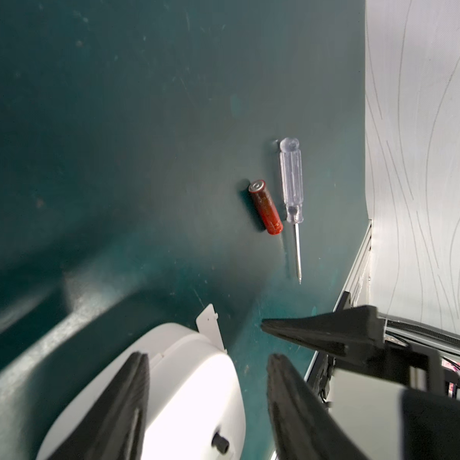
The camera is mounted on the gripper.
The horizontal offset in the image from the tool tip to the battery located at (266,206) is 4 cm to the right.
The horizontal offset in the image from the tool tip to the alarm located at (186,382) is 1 cm to the left.
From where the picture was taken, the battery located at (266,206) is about 20 cm away.
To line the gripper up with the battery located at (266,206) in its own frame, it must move 1 cm up.
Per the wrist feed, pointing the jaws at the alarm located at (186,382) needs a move down.
